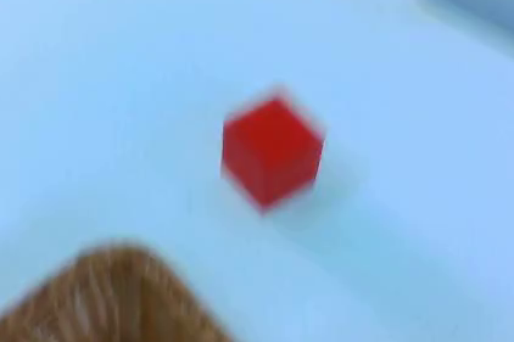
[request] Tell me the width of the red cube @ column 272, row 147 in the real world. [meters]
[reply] Approximately 0.064 m.
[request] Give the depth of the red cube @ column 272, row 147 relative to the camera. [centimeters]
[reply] Its depth is about 47.4 cm.
